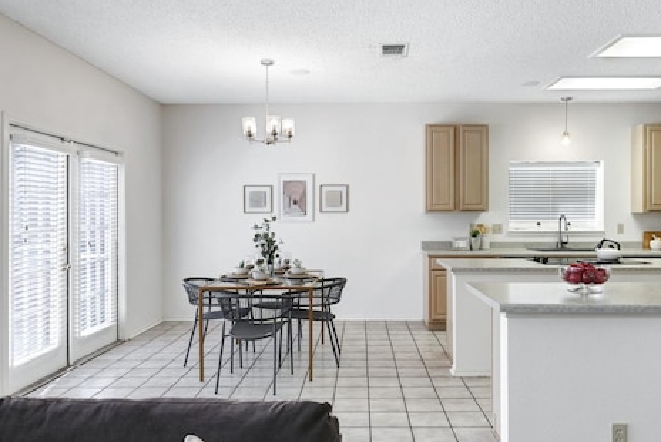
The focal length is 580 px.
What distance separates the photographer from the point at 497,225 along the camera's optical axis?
6922 mm

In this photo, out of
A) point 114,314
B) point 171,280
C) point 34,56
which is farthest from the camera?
point 171,280

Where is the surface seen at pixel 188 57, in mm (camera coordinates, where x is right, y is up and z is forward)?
(-1200, 1390, 5076)

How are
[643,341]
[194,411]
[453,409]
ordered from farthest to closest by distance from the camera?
[453,409] > [643,341] > [194,411]

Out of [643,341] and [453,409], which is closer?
[643,341]

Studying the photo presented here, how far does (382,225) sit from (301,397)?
3.27 m

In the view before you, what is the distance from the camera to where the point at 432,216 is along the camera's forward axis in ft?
22.9

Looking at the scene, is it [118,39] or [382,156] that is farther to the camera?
[382,156]

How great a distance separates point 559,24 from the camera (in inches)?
159

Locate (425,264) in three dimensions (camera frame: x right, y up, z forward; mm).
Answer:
(1119, -512, 6761)

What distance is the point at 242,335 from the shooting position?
4211 mm

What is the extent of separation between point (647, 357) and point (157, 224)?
5.70 m

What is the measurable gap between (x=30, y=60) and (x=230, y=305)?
2317 millimetres

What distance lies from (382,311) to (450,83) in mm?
2801

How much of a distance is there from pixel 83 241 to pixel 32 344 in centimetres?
108

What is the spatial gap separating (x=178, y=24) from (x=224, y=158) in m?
2.99

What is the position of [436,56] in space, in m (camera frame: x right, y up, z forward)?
(0.90, 1.40, 4.90)

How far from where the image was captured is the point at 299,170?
23.2 feet

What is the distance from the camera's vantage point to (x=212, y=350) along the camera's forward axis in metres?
5.57

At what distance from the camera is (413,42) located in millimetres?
4507

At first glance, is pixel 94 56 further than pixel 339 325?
No

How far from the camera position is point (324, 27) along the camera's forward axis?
4.20 meters

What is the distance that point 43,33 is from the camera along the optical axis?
4.50 metres
